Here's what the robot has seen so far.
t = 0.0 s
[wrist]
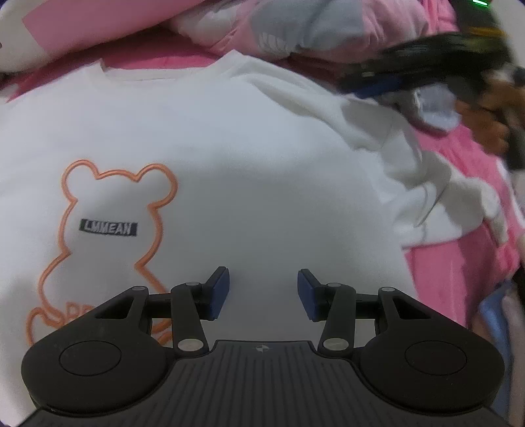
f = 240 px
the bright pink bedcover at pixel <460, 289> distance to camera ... 208 millimetres.
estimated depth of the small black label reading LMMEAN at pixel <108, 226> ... 157 millimetres.
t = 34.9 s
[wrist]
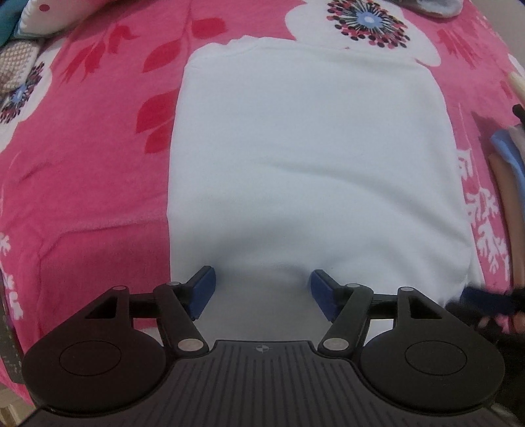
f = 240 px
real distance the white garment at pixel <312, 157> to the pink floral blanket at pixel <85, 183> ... 210 millimetres.
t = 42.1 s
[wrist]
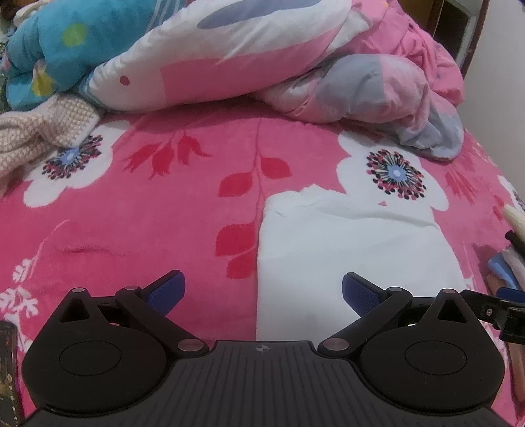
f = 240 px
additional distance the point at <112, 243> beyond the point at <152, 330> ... 182 millimetres.
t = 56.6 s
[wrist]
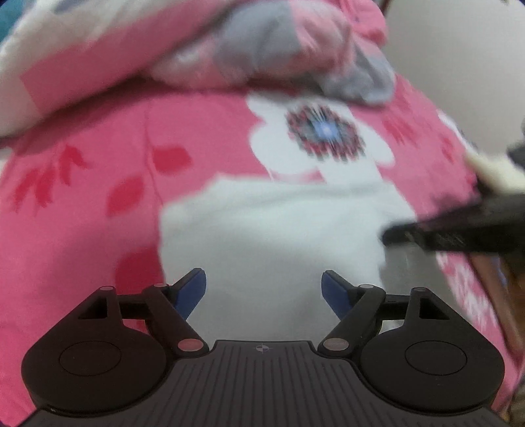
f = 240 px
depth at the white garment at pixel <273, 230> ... 211 millimetres.
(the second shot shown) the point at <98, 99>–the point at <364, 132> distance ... 281 millimetres.
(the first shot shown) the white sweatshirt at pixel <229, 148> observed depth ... 212 millimetres.
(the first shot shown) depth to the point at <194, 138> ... 208 millimetres.
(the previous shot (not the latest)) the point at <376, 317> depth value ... 75 millimetres.
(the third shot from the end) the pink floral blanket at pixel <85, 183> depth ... 194 millimetres.
